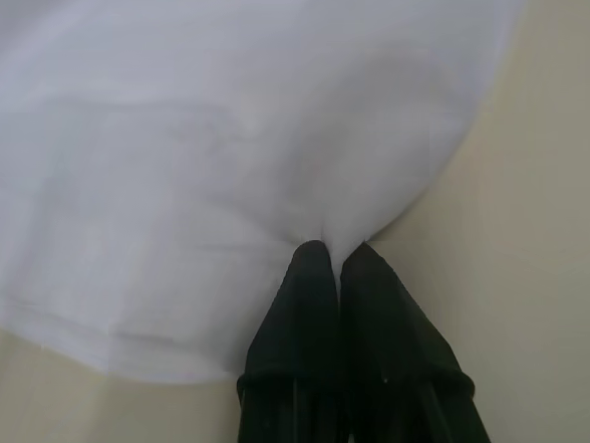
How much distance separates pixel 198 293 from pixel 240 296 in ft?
0.037

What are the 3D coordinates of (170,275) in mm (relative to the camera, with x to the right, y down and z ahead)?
(-32, 14, 102)

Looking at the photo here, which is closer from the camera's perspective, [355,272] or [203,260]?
[355,272]

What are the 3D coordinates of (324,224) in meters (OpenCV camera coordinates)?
(0.007, 0.001, 0.093)

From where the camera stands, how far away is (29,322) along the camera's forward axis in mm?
109

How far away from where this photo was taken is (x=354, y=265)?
77 millimetres

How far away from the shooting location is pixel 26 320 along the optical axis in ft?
0.360

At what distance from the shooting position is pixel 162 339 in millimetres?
97

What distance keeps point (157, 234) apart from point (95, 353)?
34 mm

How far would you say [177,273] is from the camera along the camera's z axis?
10.2 cm

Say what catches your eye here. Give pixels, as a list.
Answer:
- shorts [202,135]

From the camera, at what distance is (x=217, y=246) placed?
102mm

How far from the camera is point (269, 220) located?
0.325 feet

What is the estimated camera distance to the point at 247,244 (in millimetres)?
100

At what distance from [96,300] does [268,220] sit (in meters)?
0.051

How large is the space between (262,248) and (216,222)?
0.016 metres

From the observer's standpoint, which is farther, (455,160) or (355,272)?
(455,160)
